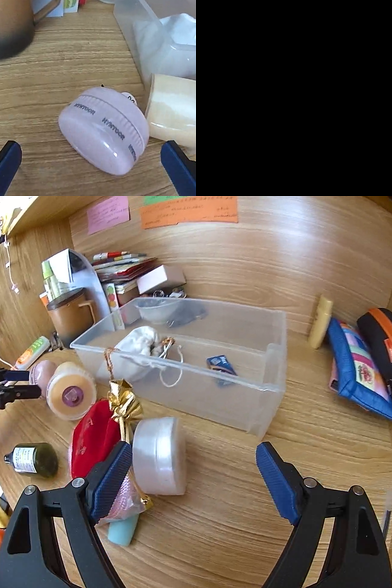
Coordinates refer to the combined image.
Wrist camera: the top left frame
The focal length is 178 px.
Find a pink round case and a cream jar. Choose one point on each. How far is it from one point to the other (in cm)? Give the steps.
Pink round case: at (103, 132), depth: about 9.6 cm
Cream jar: at (187, 117), depth: about 11.7 cm
Difference across the image: about 6.4 cm
Depth difference = 11.7 - 9.6 = 2.1 cm
Total distance = sqrt(difference across the image^2 + depth difference^2) = sqrt(6.4^2 + 2.1^2) = 6.7 cm
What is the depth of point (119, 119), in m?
0.100
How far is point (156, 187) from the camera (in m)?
0.134
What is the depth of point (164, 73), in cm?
16.5
